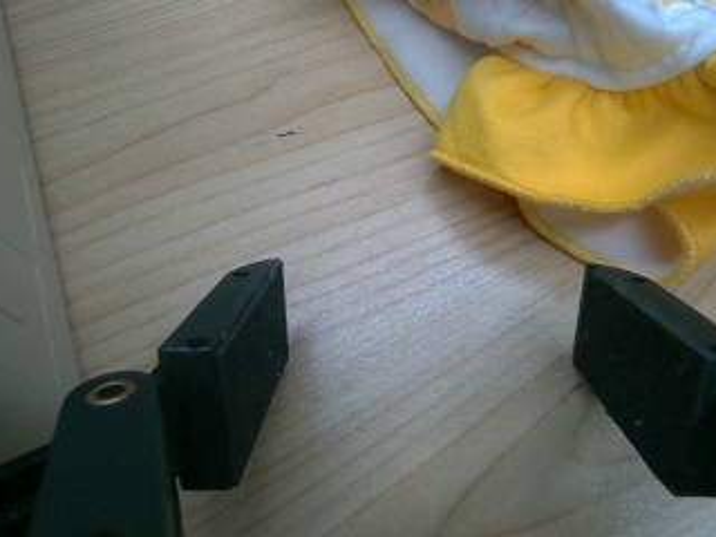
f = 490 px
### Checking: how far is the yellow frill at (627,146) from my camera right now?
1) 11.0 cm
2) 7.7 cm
1)

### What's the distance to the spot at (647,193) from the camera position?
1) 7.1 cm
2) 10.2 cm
2)

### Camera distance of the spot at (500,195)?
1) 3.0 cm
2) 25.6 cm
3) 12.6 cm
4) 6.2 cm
3)

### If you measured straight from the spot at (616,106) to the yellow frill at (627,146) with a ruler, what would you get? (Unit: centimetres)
1.1 cm

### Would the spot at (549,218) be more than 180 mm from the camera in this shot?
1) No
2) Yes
1)

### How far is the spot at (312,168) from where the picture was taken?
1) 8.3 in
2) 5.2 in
2)

